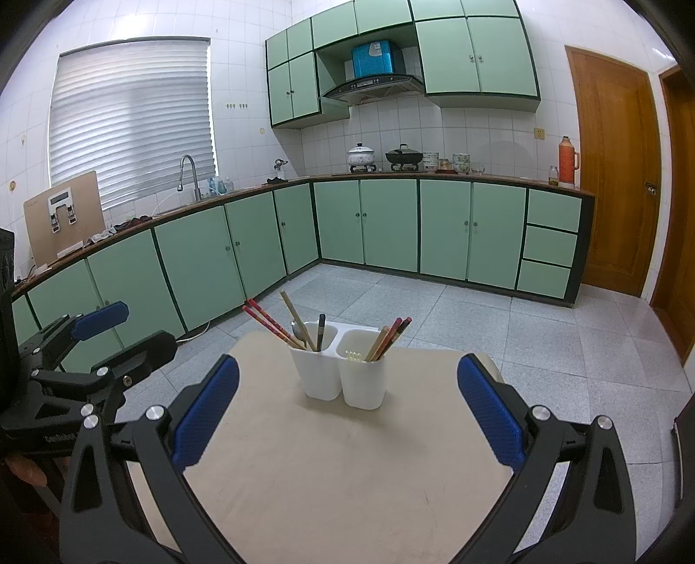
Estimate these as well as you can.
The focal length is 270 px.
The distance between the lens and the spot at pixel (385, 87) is 1606 millimeters.
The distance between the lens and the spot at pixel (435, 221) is 1712 millimeters.
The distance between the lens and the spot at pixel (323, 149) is 2532 millimeters.
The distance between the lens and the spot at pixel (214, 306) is 1568 millimeters.
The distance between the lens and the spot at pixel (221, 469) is 300 millimeters.
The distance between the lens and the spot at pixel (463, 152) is 1824 millimeters.
